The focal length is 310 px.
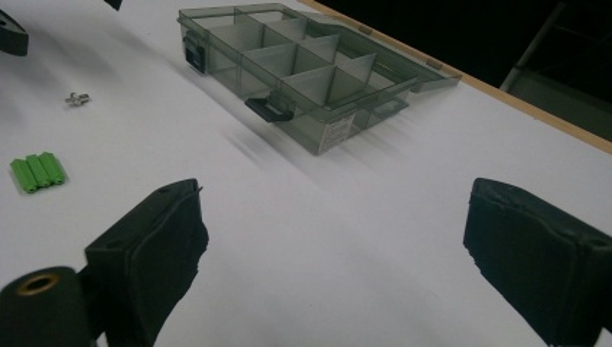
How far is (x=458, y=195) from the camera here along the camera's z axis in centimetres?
23.8

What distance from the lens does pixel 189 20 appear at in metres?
0.281

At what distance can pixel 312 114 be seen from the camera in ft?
0.714

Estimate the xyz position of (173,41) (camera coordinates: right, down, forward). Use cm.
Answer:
(-14.3, -14.3, 33.9)

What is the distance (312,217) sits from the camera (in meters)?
0.196

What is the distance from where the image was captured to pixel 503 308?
173 mm

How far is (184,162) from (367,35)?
1.173ft

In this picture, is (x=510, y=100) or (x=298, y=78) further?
(x=510, y=100)

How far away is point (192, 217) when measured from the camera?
0.086 m

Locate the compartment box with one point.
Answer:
(303, 71)

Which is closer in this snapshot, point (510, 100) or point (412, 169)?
point (412, 169)

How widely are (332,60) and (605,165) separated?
0.979 ft

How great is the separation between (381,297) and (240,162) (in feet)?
0.411

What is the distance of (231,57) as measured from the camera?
0.259 m

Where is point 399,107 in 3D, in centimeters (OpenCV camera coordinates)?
(7.5, -5.3, 25.2)

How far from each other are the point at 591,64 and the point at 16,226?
1.878m

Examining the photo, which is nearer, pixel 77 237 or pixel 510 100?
pixel 77 237

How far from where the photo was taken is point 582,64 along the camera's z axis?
135.1 centimetres
